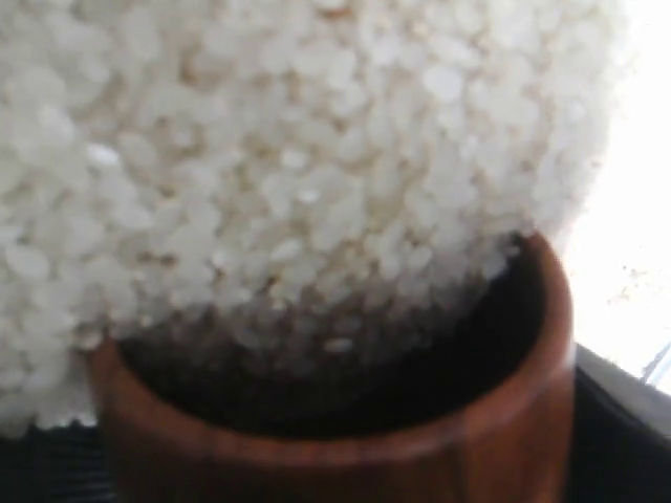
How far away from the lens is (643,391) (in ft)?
0.259

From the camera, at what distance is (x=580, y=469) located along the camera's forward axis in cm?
8.4

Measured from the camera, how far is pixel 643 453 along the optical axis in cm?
7.0

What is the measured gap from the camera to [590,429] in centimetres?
8.1

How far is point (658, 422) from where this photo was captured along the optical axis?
7.1 cm

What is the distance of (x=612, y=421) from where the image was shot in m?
0.075

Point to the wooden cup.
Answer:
(346, 462)

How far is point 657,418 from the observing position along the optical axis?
0.072 m

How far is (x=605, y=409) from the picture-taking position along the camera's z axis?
0.251 feet
